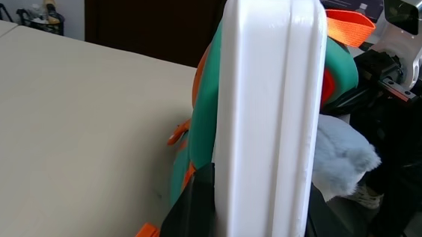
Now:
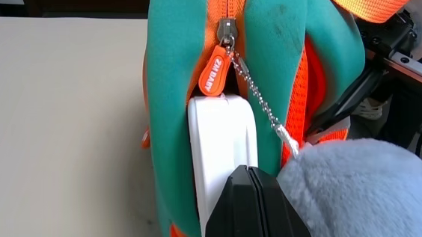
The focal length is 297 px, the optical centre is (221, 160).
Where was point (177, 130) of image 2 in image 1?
hidden
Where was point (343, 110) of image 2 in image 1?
[343, 105]
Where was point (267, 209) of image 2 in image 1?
on the gripper
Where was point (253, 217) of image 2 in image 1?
on the gripper
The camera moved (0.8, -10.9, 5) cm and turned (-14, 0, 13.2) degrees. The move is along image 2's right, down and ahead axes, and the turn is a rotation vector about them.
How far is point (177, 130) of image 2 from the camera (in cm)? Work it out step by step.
In image 1: hidden, so can't triangulate
Depth ~ 15.2 cm
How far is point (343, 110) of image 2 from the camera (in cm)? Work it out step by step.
In image 1: (343, 105)
Lens distortion: small
Without the rotation = (343, 105) rotated by (14, 0, -13.2) degrees = (328, -5)
Disparity in y = -5 - 110 = -115 px
Pixels from centre = -5 - 160 = -165 px
Depth = (focal length * move down - pixels from centre * move ahead) / disparity = (297 * (-10.9) - (-165) * 5) / (-115) = (-3237.3 - (-825)) / (-115) = -2412.3 / (-115) = 21.0 cm
